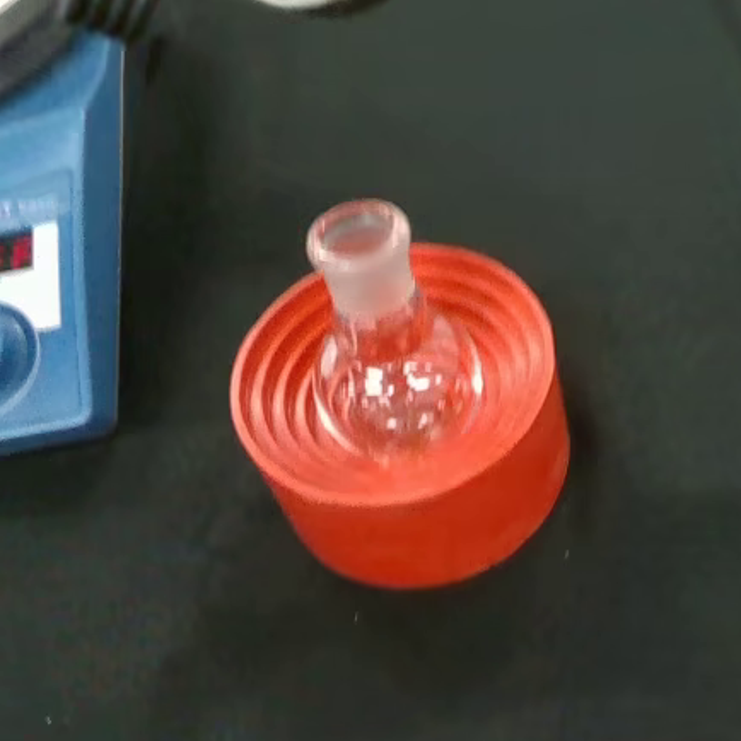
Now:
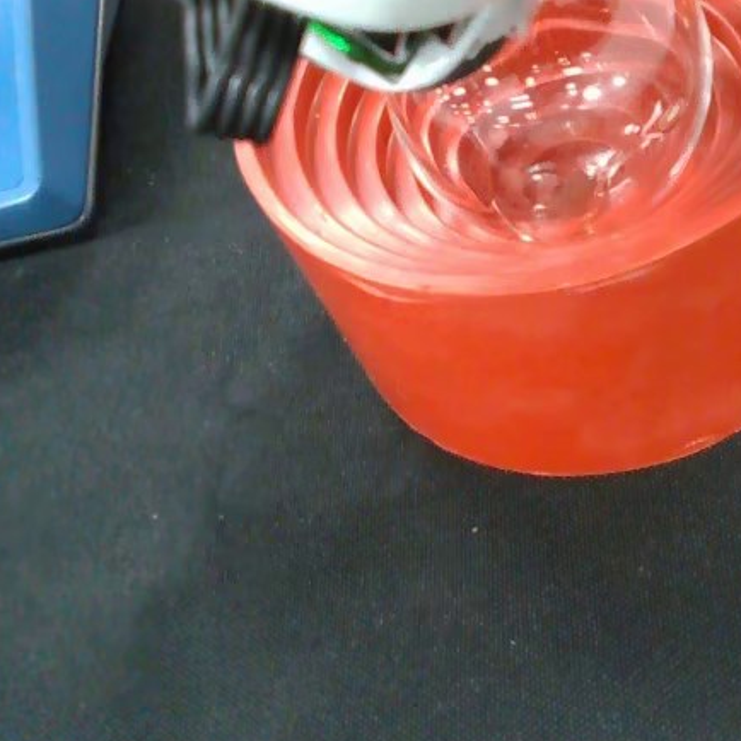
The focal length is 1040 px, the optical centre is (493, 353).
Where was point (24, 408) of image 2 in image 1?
[77, 548]
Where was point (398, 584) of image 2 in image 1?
[313, 649]
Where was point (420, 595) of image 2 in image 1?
[325, 654]
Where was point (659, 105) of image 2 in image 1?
[454, 397]
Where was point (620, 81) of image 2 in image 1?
[434, 385]
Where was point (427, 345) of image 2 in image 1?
[334, 523]
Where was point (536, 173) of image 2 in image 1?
[392, 428]
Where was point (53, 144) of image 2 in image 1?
[98, 384]
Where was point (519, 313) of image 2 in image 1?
[381, 510]
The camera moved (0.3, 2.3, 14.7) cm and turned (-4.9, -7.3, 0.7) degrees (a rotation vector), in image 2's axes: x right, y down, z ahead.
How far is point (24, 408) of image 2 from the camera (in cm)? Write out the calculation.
Match in image 1: (77, 548)
Lens distortion: small
Corrected for the turn = (77, 548) rotated by (4.9, 7.3, -0.7) degrees = (230, 455)
Parallax in x = 230 - 24 = 206 px
Pixels from centre = 230 - 493 = -263 px
Depth = (focal length × move right - pixels from centre × move ahead) / parallax = (1040 × 0.3 - (-263) × 14.7) / 206 = (312 - (-3866.1)) / 206 = 4178.1 / 206 = 20.3 cm
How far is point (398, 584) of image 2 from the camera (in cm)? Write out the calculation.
Match in image 1: (313, 649)
Lens distortion: small
Corrected for the turn = (313, 649) rotated by (4.9, 7.3, -0.7) degrees = (453, 553)
Parallax in x = 453 - 398 = 55 px
Pixels from centre = 453 - 493 = -40 px
Depth = (focal length × move right - pixels from centre × move ahead) / parallax = (1040 × 0.3 - (-40) × 14.7) / 55 = (312 - (-588)) / 55 = 900 / 55 = 16.4 cm
